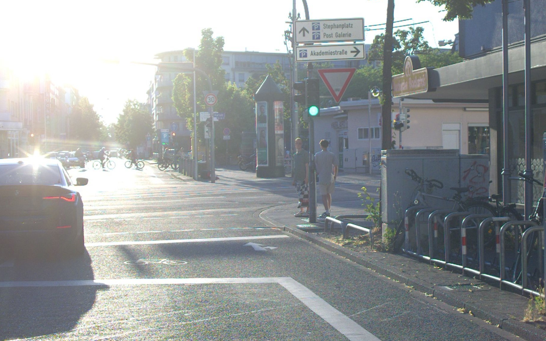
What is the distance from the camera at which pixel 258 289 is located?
1176 cm

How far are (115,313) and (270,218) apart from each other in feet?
47.7

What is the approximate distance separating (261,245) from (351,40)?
20.9 feet

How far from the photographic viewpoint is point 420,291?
38.4ft

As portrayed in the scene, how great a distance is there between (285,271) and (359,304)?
10.1 feet

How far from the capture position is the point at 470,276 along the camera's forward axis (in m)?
12.1

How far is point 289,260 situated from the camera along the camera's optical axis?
1505cm

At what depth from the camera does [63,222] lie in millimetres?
14298

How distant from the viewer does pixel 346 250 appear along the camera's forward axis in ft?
52.4

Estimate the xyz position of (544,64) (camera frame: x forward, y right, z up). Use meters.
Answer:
(17.29, 4.56, 1.77)

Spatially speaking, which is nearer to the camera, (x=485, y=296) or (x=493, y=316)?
(x=493, y=316)

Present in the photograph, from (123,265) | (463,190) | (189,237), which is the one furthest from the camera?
(189,237)

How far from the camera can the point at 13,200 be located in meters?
14.3

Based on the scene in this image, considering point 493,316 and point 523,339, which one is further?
point 493,316

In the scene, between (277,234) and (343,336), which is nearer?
(343,336)

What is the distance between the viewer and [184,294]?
1126 centimetres

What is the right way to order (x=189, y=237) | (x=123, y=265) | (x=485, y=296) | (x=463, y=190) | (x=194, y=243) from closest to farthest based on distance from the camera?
1. (x=485, y=296)
2. (x=123, y=265)
3. (x=463, y=190)
4. (x=194, y=243)
5. (x=189, y=237)

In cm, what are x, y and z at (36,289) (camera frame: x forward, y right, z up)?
(1185, -271, -135)

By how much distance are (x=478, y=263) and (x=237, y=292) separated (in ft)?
10.6

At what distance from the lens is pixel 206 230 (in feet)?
68.0

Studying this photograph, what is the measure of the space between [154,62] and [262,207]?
21.5 metres

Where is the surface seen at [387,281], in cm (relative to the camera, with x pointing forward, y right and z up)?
(1253, 138, -134)

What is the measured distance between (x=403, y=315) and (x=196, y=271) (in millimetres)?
4171
